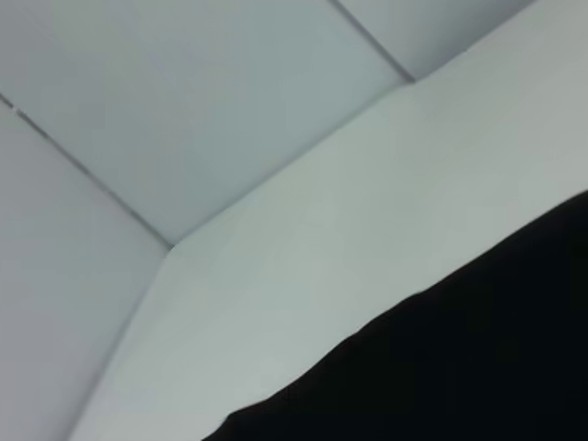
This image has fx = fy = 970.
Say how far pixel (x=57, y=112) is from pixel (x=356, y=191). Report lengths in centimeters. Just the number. 40.0
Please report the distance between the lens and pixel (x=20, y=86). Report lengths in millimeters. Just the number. 1077
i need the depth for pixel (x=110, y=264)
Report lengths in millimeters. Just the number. 1126
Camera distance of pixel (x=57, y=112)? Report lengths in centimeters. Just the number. 109.1
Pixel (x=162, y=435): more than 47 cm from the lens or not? yes
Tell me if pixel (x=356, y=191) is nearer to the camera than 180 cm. yes
